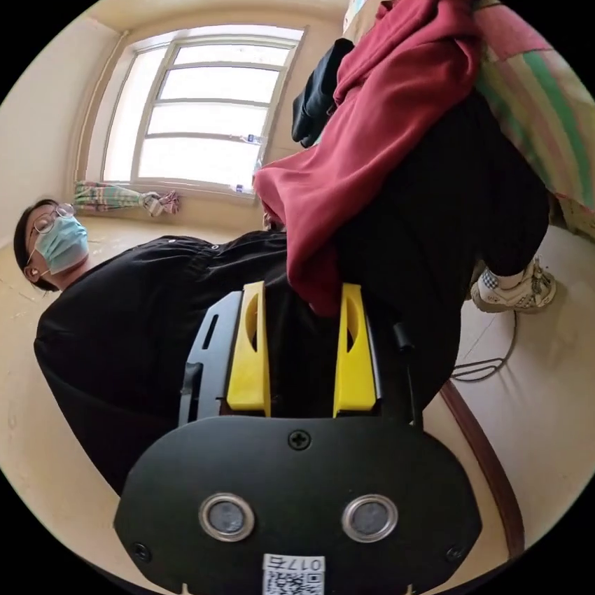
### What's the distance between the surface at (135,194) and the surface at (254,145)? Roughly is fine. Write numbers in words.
One hundred thirty-nine centimetres.

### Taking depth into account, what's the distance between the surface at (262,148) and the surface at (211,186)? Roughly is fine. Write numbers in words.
Sixty-nine centimetres.

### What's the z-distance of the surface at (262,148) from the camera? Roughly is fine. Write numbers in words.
One hundred fifty-nine centimetres.

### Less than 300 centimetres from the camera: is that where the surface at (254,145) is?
Yes.

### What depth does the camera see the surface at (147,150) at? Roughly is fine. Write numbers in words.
One hundred fifty centimetres.

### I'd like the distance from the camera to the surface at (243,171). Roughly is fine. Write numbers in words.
One hundred seventy-eight centimetres.

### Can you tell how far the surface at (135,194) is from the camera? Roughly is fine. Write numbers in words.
One hundred forty-eight centimetres.

